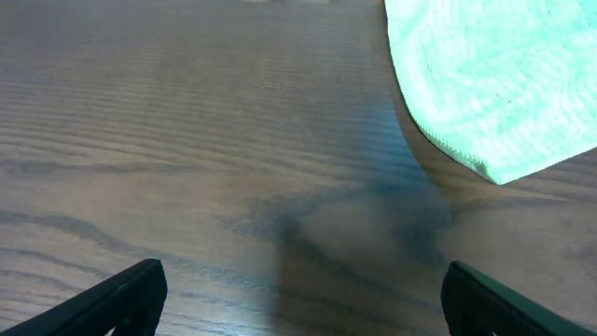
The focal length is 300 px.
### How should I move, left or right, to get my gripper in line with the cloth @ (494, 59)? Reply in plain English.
Relative to my fingers, the cloth @ (494, 59) is on my right.

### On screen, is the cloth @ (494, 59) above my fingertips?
Yes.

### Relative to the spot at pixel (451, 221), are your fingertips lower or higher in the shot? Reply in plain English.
The fingertips are lower in the shot.

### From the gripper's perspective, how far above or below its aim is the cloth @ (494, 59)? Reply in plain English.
The up/down offset of the cloth @ (494, 59) from the tool axis, in the tool frame, is 4.5 cm up.

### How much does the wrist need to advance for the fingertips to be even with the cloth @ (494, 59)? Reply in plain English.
Looking down the gripper's axis, the fingertips are behind the cloth @ (494, 59) by 18.2 cm.

